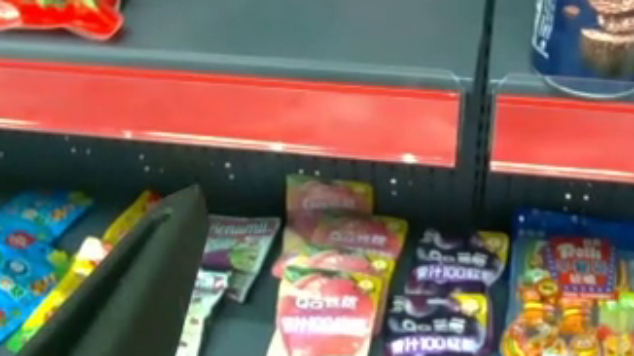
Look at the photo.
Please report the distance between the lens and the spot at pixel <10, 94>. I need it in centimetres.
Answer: 42.1 cm
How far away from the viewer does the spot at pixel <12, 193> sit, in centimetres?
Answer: 96.6 cm
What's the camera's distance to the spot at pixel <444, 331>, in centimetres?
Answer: 66.7 cm
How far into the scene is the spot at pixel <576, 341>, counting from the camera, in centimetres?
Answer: 62.1 cm
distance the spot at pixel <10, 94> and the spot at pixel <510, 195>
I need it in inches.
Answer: 20.9 in
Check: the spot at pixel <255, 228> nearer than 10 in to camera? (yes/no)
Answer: No
